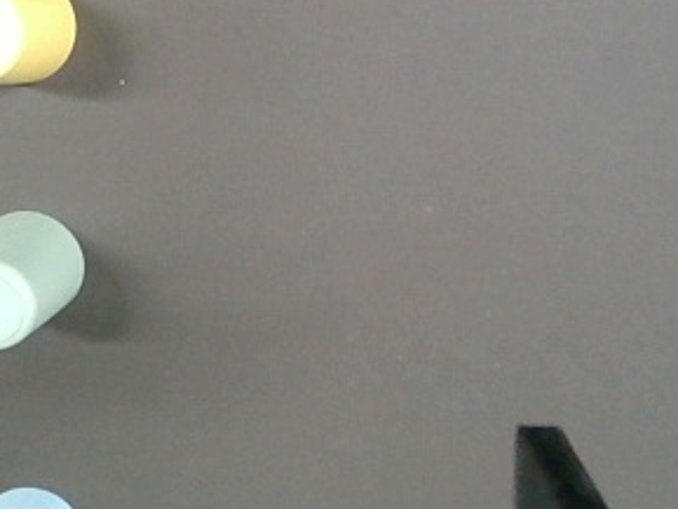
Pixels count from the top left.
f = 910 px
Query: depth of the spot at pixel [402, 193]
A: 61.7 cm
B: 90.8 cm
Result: A: 61.7 cm
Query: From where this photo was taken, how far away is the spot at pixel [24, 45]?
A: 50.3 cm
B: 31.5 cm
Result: A: 50.3 cm
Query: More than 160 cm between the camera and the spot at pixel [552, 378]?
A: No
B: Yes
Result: A: No
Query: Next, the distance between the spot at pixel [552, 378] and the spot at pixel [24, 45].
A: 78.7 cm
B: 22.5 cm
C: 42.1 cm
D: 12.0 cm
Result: C: 42.1 cm
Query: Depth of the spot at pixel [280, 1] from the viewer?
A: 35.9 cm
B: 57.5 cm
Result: B: 57.5 cm
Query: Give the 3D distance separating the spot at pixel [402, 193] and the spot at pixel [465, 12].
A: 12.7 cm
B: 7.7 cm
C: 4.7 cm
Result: A: 12.7 cm
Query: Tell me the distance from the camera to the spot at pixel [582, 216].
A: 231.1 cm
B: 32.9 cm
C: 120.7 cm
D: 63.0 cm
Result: D: 63.0 cm
